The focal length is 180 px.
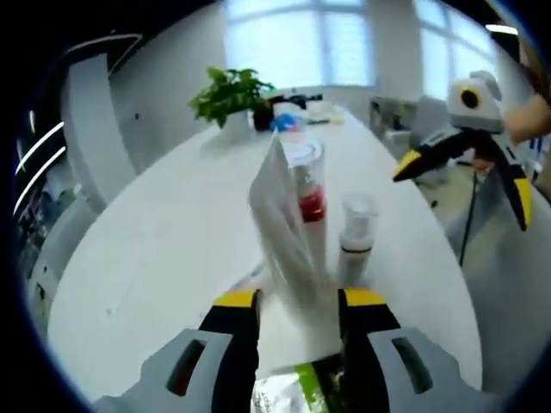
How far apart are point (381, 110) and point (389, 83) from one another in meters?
0.448

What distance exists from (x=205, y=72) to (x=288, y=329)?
245.9 cm

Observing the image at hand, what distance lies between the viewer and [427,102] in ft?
3.062

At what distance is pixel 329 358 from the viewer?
139 mm

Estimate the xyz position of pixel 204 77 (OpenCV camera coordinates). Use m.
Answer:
(-1.057, -1.601, 1.553)

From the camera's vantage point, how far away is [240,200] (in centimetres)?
37.9

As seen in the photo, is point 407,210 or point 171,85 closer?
point 407,210

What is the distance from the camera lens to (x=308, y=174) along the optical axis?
0.123 metres

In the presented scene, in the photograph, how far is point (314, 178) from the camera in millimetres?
130

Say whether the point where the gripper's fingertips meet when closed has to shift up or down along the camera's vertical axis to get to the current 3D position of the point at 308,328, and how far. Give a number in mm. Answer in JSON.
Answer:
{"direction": "down", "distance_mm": 79}

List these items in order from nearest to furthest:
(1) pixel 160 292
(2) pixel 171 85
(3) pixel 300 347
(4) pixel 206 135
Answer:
(3) pixel 300 347 < (1) pixel 160 292 < (4) pixel 206 135 < (2) pixel 171 85

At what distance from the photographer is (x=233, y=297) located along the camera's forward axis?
9.2 centimetres

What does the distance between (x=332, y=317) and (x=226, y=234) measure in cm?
22.0

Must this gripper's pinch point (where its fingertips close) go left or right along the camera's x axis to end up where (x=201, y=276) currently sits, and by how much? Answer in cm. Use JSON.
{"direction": "left", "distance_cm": 13.4}

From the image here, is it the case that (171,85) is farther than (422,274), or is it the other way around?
(171,85)

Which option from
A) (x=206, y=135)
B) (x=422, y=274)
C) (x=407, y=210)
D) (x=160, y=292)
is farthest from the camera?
(x=206, y=135)

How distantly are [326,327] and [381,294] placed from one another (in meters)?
0.078

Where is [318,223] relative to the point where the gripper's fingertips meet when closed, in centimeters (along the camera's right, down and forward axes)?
(2.1, -4.2, 1.1)

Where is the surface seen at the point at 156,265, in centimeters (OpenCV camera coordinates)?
(-25.3, 9.9, 25.8)

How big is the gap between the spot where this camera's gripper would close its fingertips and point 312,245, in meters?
0.038

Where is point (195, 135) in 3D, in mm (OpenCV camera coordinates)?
(-729, -574, 1148)

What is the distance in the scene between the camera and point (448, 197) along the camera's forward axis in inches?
53.35

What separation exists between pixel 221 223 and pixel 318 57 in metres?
2.068

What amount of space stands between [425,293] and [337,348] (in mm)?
132

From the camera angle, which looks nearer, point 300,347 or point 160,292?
point 300,347

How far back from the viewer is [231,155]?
2.032 ft

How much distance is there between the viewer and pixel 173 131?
195.6 cm
